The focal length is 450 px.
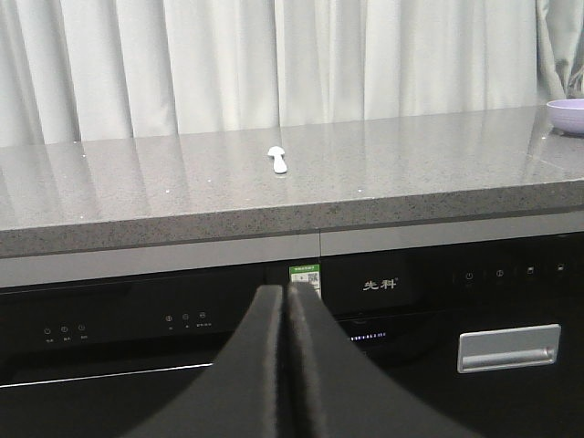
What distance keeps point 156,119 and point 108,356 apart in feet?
2.255

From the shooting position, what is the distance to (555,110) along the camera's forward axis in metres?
0.863

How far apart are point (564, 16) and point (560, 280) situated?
33.68 inches

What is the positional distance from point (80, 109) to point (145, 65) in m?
0.208

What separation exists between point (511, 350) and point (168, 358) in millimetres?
542

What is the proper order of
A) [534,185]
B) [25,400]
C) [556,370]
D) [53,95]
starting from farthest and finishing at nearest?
1. [53,95]
2. [556,370]
3. [25,400]
4. [534,185]

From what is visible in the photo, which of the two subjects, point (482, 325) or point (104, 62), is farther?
point (104, 62)

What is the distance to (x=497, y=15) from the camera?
3.903 feet

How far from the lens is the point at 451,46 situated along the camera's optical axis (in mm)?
1194

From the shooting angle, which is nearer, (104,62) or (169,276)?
(169,276)

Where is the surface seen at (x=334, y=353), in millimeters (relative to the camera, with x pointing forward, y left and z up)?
(84, -10, -28)

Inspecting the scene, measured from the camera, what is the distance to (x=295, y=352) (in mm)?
104

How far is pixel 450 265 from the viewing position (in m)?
0.682

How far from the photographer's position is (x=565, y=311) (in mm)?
722

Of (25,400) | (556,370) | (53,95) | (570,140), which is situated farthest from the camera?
(53,95)

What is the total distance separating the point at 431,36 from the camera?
3.921 feet

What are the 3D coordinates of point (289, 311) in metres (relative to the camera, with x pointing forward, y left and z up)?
(0.109, -0.002, -0.027)

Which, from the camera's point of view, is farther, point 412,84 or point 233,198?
point 412,84

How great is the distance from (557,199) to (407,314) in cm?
26.8

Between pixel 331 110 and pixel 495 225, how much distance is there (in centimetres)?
65.0

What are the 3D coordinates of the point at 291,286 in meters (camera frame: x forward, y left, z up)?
(0.119, -0.003, -0.022)

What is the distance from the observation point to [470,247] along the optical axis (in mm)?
674

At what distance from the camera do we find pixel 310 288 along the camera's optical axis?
115 mm
